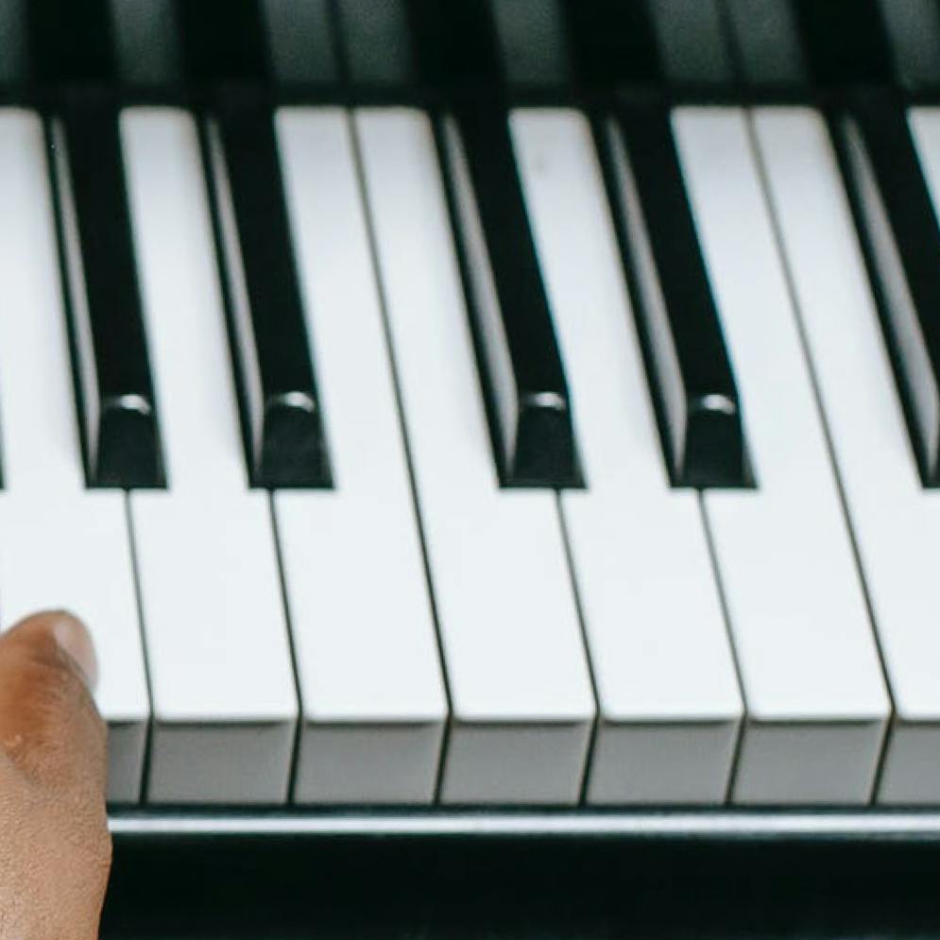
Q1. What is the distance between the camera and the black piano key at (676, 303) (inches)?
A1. From the viewpoint of this photo, the black piano key at (676, 303) is 27.1 inches away.

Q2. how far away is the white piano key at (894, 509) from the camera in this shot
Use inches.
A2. The camera is separated from the white piano key at (894, 509) by 26.5 inches.

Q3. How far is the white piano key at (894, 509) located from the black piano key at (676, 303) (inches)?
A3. The actual distance between the white piano key at (894, 509) and the black piano key at (676, 303) is close to 2.1 inches.

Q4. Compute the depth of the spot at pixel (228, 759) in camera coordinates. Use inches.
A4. The spot at pixel (228, 759) is at a depth of 25.2 inches.

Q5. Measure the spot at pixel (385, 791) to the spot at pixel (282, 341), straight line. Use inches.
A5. The spot at pixel (385, 791) and the spot at pixel (282, 341) sit about 3.2 inches from each other.

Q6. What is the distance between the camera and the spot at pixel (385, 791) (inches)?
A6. In camera coordinates, the spot at pixel (385, 791) has a depth of 25.6 inches.

